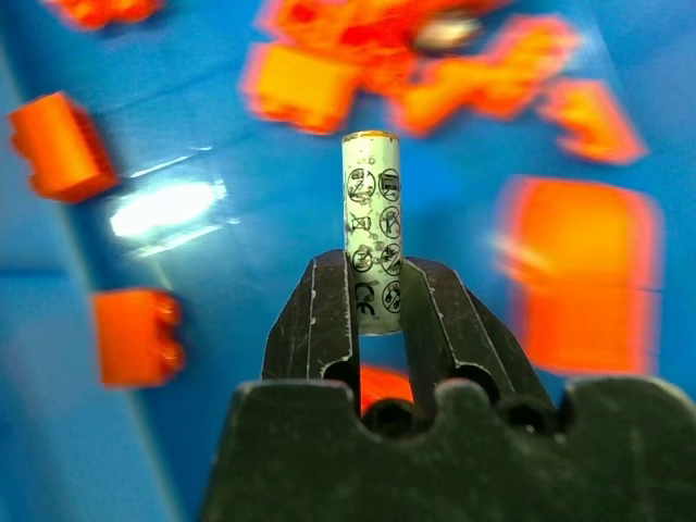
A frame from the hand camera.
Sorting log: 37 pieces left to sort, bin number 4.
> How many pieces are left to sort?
37 pieces
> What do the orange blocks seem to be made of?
They seem to be made of plastic.
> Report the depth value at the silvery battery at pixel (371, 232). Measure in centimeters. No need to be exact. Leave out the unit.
11
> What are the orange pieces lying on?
A blue surface
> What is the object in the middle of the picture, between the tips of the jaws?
It is a small cylindrical battery with a pale casing.
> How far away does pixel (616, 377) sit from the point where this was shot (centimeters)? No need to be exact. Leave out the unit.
6
